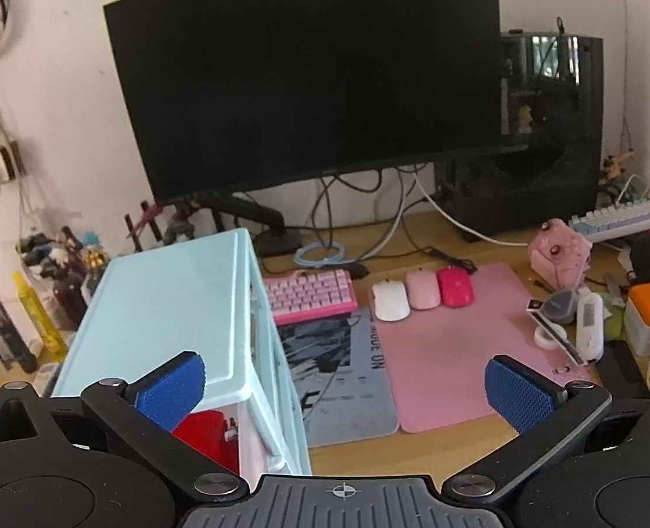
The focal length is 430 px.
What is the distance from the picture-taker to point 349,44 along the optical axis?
552 mm

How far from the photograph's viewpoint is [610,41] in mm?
815

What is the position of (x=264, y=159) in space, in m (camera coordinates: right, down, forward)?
(-0.092, -0.156, 0.640)

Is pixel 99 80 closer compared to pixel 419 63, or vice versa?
pixel 419 63

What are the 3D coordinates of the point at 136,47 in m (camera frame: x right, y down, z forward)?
(-0.270, -0.303, 0.521)

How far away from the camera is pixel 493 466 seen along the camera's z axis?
0.061 meters

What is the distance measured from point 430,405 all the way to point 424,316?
0.605ft

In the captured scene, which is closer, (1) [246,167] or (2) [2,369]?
(1) [246,167]

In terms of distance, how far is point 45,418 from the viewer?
70mm

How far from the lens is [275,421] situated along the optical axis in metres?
0.328

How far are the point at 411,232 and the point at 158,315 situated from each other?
686 mm

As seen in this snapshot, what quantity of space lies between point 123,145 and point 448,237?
0.742 metres

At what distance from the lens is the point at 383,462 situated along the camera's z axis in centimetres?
48.9

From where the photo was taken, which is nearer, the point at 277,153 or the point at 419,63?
the point at 419,63

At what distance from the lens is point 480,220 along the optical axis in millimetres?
849

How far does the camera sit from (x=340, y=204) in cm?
99.3

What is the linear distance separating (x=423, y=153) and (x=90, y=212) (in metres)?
0.788

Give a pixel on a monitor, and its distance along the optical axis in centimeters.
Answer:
(304,78), 57.7 centimeters
